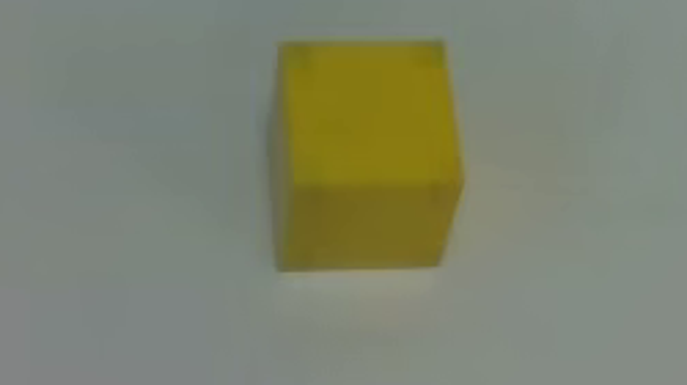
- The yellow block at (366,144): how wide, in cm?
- 4.2 cm
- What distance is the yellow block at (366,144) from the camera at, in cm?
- 36.7 cm
